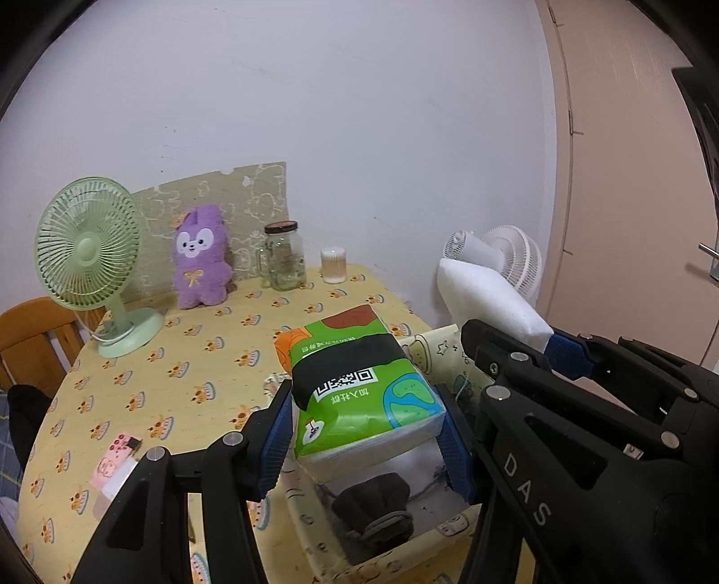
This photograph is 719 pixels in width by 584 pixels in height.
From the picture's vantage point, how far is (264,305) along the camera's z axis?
0.525 metres

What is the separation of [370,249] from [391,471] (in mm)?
624

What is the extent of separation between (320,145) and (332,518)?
2.294 ft

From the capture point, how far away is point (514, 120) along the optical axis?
702mm

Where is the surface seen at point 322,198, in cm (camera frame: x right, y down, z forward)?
(-9.8, -28.8, 64.2)

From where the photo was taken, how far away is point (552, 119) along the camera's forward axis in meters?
0.706

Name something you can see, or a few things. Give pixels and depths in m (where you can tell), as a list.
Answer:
- purple plush bunny (200,256): 0.496 m
- green tissue pack (355,387): 0.094 m
- pink card (115,463)
- glass jar (283,256)
- open fabric storage box (388,556)
- cotton-swab tub (334,265): 0.599 m

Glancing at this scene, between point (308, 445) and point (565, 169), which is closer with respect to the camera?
point (308, 445)

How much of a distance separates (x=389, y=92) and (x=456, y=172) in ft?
1.046

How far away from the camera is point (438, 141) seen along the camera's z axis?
2.195ft

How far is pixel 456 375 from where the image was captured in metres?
0.269

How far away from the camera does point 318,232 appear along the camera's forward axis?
26.68 inches

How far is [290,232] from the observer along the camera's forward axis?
542 mm

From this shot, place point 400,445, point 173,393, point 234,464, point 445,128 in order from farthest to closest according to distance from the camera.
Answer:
point 445,128 > point 173,393 > point 400,445 > point 234,464

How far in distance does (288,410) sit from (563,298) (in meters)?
1.248

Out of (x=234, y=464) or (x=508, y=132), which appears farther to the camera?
(x=508, y=132)

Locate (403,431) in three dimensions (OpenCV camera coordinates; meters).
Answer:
(0.013, 0.038, 0.083)

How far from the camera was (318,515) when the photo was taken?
11.7cm
